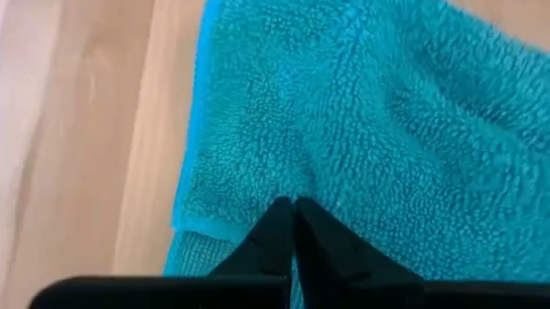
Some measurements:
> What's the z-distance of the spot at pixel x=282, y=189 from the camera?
118 millimeters.
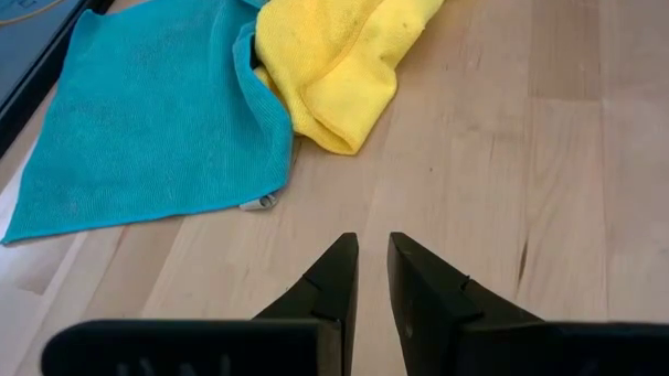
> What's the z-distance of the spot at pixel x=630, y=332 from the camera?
34 millimeters.
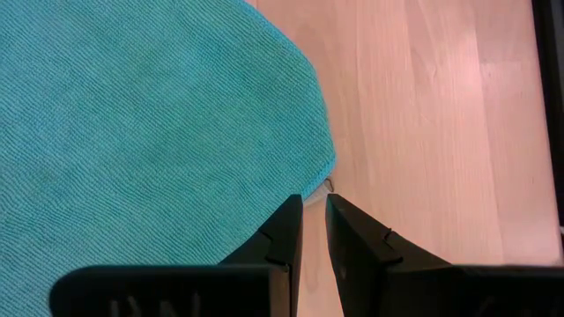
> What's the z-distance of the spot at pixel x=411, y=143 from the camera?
178 millimeters.
